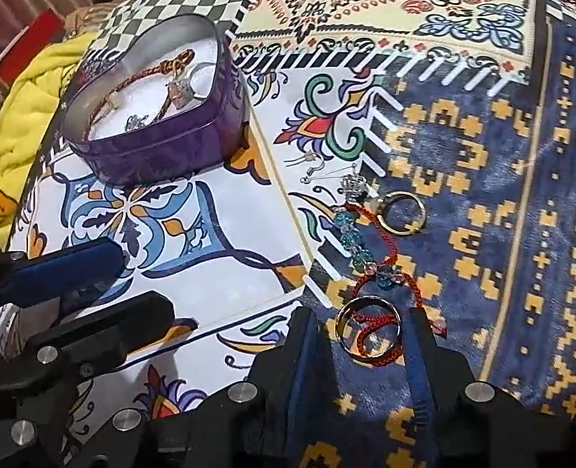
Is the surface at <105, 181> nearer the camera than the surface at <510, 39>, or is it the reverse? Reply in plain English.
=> In the depth comparison of the surface at <105, 181> and the surface at <510, 39>, the closer one is the surface at <510, 39>.
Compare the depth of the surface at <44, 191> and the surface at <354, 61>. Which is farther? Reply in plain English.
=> Given the surface at <44, 191> and the surface at <354, 61>, the farther one from the lens is the surface at <44, 191>.
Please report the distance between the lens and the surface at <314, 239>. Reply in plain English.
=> The z-distance from the camera to the surface at <314, 239> is 5.8 inches.
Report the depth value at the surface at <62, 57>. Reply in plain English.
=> The camera sees the surface at <62, 57> at a depth of 17.2 inches.
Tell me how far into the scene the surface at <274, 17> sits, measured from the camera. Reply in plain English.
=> The surface at <274, 17> sits 7.9 inches from the camera.
